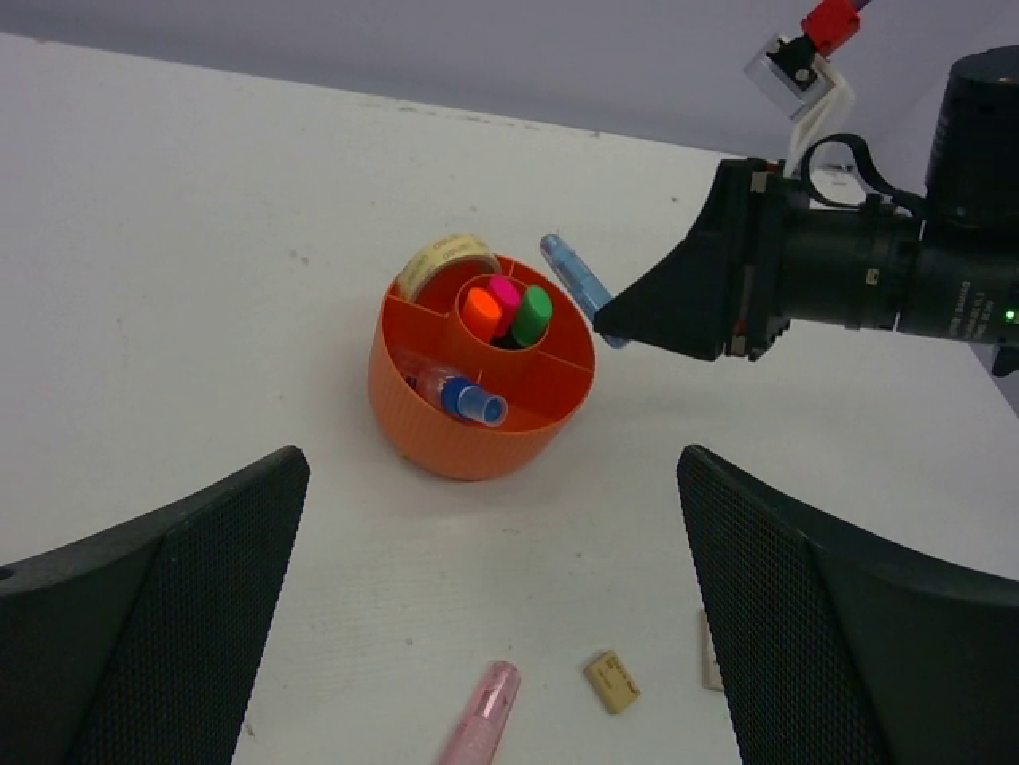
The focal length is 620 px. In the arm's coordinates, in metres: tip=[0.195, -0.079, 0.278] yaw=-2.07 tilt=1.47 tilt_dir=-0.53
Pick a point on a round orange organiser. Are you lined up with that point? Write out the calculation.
Round orange organiser: pixel (543, 378)
Where the gripper would land if it went straight down: (360, 691)
Gap right in the image ≈ 0.089 m
Gap up in the image ≈ 0.190 m
Image right, in the arm's axes = (cos(yaw), sin(yaw)) = (cos(-2.07), sin(-2.07)) = (-0.479, -0.878)
Image up, in the arm's axes = (-sin(yaw), cos(yaw)) = (0.878, -0.479)
Move = gap right * image right + gap up * image up = 0.089 * (-0.479, -0.878) + 0.190 * (0.878, -0.479) = (0.124, -0.169) m
Goal = tip + move = (0.195, -0.079) + (0.124, -0.169) = (0.319, -0.248) m
Length of the move = sqrt(0.124^2 + (-0.169)^2) = 0.210 m
Lined up (within 0.02 m)? 0.210 >= 0.02, so no
